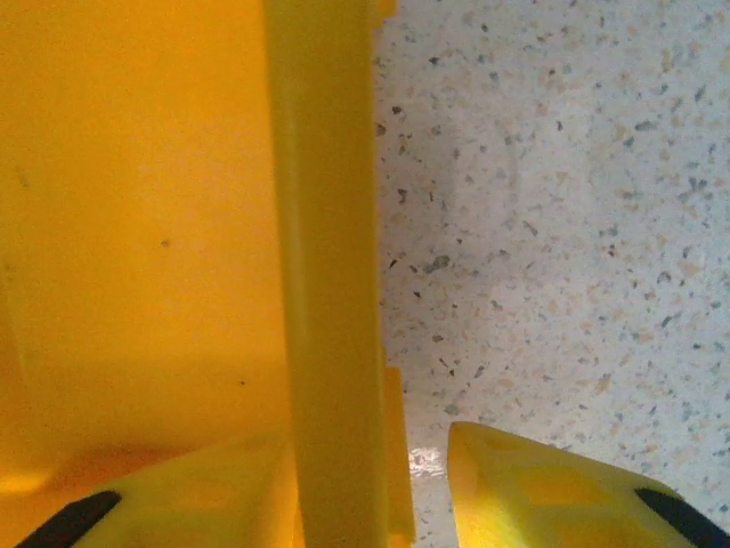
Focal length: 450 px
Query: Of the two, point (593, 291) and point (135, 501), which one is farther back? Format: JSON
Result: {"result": "point (593, 291)"}
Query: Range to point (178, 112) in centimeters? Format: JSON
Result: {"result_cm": 11.3}
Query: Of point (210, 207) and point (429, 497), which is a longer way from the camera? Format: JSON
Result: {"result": "point (429, 497)"}
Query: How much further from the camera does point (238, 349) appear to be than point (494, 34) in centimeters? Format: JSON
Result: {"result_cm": 2.2}
